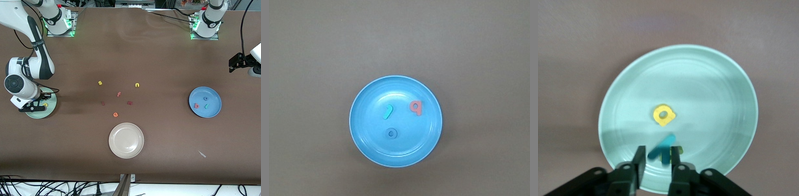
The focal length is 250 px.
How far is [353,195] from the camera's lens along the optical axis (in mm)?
565

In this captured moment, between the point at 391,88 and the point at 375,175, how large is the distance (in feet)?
0.658

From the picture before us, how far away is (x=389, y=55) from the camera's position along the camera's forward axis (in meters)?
0.550

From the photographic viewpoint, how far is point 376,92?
543mm

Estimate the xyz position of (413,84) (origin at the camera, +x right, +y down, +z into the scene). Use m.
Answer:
(0.029, -0.027, 0.537)

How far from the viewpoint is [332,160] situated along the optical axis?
1.842ft

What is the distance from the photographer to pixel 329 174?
56.3 cm

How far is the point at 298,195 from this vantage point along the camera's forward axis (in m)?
0.565

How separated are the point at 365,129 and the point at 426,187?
0.192 m

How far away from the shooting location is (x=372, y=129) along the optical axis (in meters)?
0.549

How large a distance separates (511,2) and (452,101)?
24.2 centimetres

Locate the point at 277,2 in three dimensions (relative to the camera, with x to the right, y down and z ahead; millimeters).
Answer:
(-259, -200, 545)

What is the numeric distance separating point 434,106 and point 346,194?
0.285 metres

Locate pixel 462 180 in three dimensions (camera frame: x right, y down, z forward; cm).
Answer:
(14.4, 18.9, 56.2)

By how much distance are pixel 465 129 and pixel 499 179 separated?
14.1 centimetres

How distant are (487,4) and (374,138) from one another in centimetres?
37.5

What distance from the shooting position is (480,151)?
22.02 inches

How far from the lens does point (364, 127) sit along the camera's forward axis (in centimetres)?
54.7
